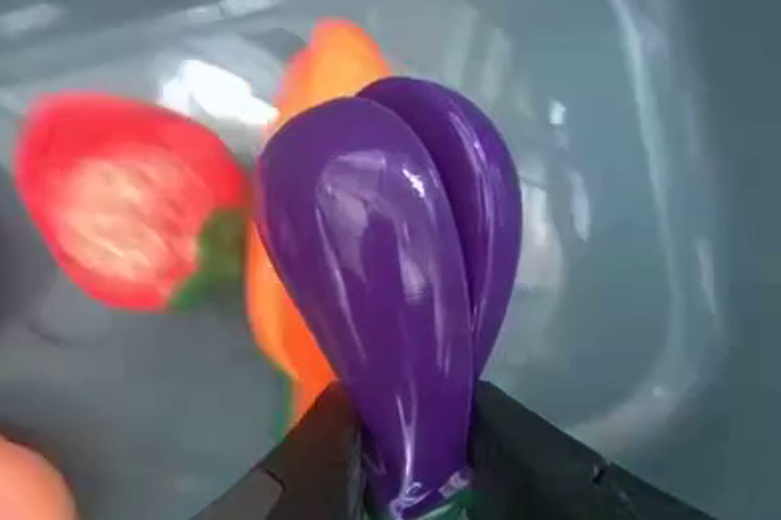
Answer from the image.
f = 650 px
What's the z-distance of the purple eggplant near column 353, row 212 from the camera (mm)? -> 83 millimeters from the camera.
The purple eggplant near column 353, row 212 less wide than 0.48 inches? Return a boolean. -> false
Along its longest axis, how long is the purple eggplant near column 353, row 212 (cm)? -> It measures roughly 5.7 centimeters.
